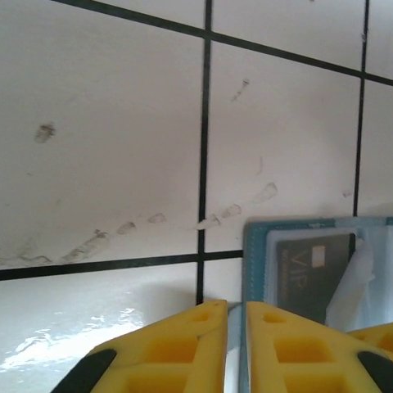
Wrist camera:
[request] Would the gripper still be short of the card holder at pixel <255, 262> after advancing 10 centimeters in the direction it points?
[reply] No.
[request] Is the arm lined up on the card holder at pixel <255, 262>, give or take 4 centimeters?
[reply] Yes.
